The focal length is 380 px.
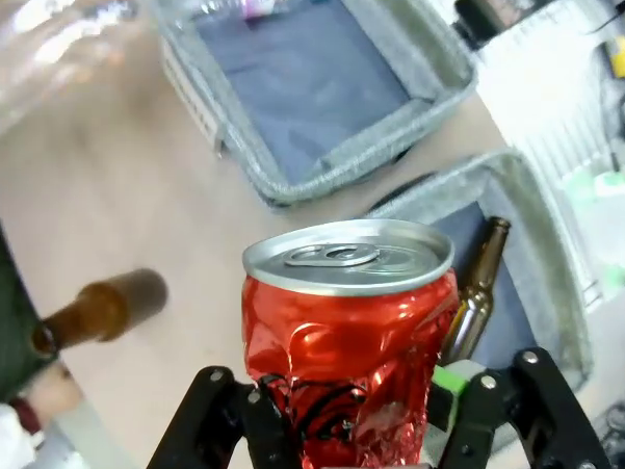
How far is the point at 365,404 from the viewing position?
95mm

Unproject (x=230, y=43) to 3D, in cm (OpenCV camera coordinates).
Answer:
(-8.9, -21.0, 37.1)

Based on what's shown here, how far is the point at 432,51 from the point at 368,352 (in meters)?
0.337

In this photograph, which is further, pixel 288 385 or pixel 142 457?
pixel 142 457

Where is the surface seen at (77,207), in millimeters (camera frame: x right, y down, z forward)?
(-270, -32, 374)

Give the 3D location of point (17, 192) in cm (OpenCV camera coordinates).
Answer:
(-37.3, -5.4, 37.1)

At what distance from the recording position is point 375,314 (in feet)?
0.312

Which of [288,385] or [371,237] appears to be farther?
[371,237]

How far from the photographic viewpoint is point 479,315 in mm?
341

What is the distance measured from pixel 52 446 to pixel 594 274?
2.084 m

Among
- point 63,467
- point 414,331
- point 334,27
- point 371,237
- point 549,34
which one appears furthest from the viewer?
point 63,467

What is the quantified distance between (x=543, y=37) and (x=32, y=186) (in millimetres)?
831

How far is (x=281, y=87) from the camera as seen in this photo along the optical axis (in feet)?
1.226

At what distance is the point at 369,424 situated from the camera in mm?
97

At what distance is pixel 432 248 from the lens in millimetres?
118

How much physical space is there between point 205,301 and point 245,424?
0.305m

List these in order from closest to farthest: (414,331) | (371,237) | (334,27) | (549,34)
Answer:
(414,331)
(371,237)
(334,27)
(549,34)

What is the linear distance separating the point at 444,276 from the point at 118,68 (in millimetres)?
429

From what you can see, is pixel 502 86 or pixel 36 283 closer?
pixel 36 283

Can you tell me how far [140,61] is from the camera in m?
0.372

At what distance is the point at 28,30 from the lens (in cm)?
36.4

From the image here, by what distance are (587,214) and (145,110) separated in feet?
2.163

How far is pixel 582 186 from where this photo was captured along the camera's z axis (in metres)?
0.520
